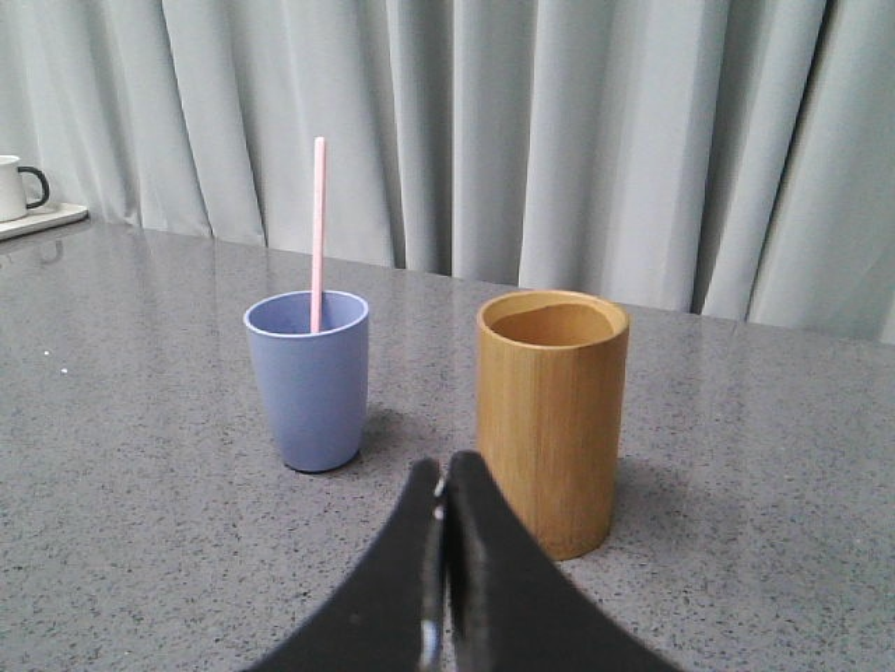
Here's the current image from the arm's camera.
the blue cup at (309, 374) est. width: 2.7 inches
